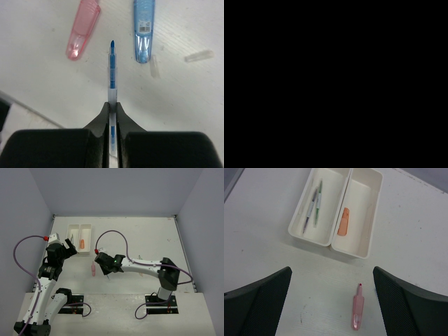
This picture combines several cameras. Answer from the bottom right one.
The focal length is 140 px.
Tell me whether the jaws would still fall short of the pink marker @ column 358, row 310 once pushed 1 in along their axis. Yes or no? yes
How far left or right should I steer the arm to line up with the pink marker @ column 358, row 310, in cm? 6.0 cm right to line up with the pink marker @ column 358, row 310.
